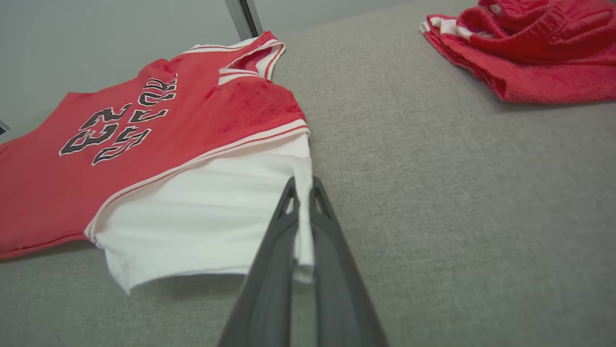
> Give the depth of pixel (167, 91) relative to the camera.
11.4 inches or so.
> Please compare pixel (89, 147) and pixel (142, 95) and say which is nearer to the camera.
The nearer one is pixel (89, 147).
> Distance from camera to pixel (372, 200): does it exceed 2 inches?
yes
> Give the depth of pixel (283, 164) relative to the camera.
The depth is 5.7 inches.
